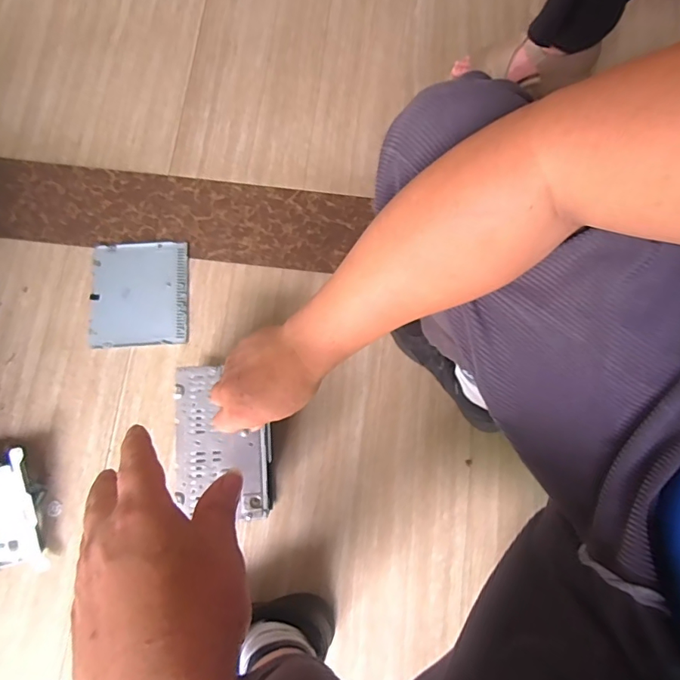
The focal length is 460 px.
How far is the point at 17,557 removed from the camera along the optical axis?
2.214 ft

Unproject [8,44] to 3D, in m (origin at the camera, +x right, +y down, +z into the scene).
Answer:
(-0.652, -0.581, 0.913)

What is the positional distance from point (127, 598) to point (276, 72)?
951 mm

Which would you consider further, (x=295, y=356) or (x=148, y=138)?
(x=148, y=138)

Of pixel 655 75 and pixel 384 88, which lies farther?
pixel 384 88

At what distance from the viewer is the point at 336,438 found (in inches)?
28.56

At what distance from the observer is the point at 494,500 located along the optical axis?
2.302 feet

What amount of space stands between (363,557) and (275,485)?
16.9 cm

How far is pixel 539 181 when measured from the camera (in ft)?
0.851

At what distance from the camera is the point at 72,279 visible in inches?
31.29

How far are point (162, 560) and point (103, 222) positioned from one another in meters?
0.768

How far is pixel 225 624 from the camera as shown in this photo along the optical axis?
0.189m

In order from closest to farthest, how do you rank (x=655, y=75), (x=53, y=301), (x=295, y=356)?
(x=655, y=75) → (x=295, y=356) → (x=53, y=301)

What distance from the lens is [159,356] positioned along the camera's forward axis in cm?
76.0

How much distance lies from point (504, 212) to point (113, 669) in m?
0.285

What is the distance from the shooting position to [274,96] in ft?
2.913

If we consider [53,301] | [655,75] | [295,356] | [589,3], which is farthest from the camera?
[53,301]

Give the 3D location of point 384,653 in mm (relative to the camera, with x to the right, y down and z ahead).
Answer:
(62, 438, 649)

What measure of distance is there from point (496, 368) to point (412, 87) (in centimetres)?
71.1

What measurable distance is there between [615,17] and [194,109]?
2.339 ft

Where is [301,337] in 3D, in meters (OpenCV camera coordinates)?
(-0.032, -0.002, 0.376)

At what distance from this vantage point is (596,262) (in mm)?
336

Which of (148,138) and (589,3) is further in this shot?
(148,138)
